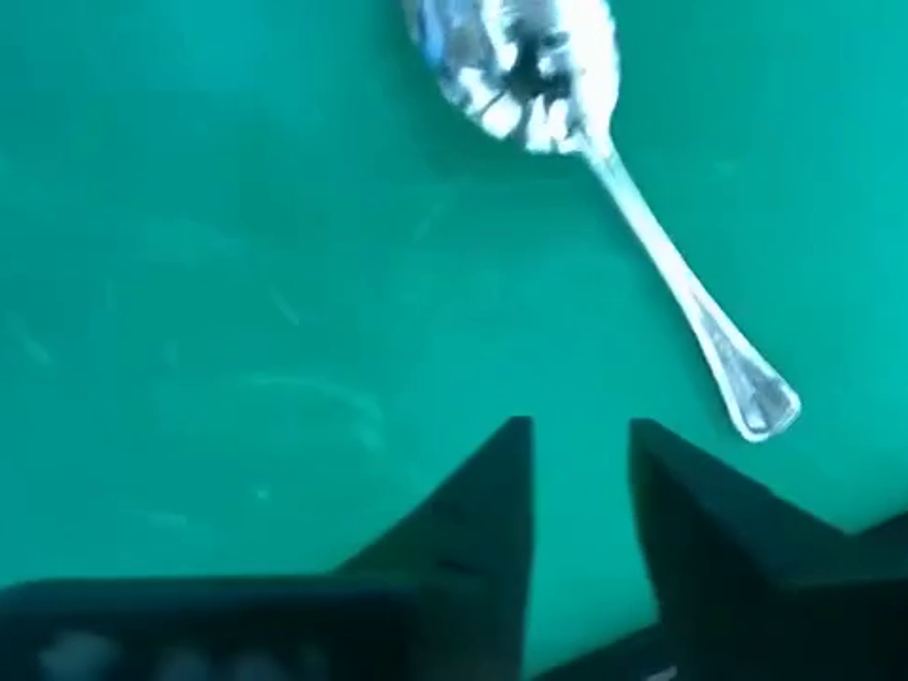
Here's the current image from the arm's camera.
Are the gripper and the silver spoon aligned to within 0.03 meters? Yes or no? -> no
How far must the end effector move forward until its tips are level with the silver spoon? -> around 0.056 meters
